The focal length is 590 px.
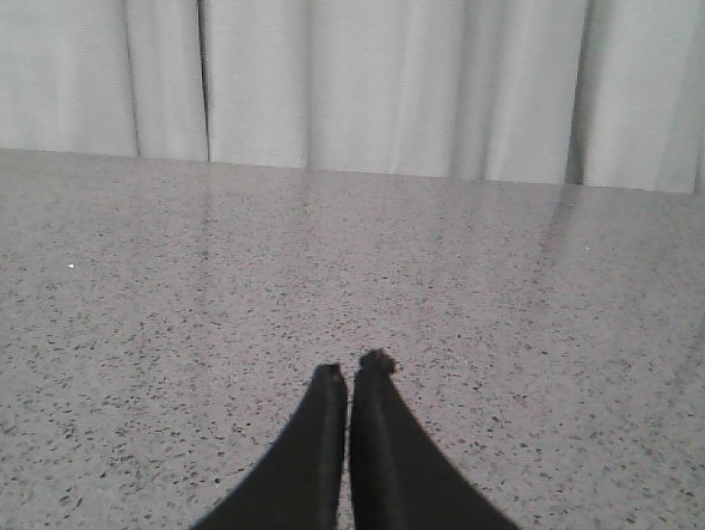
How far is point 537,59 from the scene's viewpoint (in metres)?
0.604

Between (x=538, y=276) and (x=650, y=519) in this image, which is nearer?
(x=650, y=519)

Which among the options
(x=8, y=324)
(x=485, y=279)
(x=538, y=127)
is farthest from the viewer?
(x=538, y=127)

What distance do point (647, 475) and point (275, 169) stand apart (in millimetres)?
462

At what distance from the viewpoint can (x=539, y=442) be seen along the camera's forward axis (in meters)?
0.261

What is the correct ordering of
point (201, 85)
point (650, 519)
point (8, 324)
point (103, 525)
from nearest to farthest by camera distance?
point (103, 525) → point (650, 519) → point (8, 324) → point (201, 85)

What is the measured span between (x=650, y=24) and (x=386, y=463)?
665 millimetres

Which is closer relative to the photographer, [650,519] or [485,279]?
[650,519]

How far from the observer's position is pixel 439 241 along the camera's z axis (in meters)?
0.472

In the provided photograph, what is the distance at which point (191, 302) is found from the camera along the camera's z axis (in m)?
0.347

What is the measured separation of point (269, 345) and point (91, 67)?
0.412 m

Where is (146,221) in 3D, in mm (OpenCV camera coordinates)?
(-159, -33, 456)

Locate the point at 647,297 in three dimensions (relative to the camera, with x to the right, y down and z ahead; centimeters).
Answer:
(20.1, 2.2, 40.8)

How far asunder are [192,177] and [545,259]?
1.092 ft

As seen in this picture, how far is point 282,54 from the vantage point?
1.921ft

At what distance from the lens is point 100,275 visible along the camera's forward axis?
369 mm

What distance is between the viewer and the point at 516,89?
61.5 centimetres

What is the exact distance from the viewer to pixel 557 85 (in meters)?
0.626

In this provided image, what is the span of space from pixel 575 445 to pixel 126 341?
0.220 m

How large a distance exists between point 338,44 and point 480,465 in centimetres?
49.1

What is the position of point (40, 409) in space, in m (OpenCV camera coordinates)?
(-0.131, 0.061, 0.253)

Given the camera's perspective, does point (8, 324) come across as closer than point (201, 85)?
Yes

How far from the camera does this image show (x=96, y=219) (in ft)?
1.487
